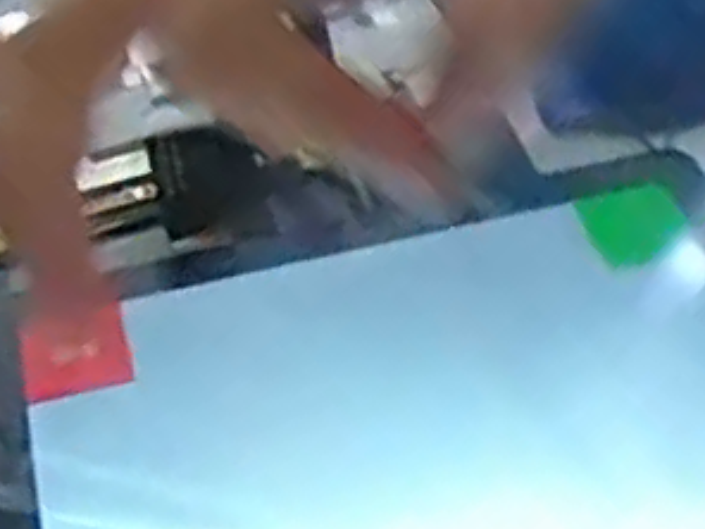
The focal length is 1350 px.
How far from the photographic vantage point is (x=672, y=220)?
27.3 centimetres

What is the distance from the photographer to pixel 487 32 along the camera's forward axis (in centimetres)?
20.0

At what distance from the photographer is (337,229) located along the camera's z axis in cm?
27.1

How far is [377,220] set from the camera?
0.274 meters

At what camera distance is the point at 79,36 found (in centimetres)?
22.1

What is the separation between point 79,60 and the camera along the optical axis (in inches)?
8.79

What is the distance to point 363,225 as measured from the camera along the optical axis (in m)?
0.273

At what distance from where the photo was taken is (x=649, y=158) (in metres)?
0.280
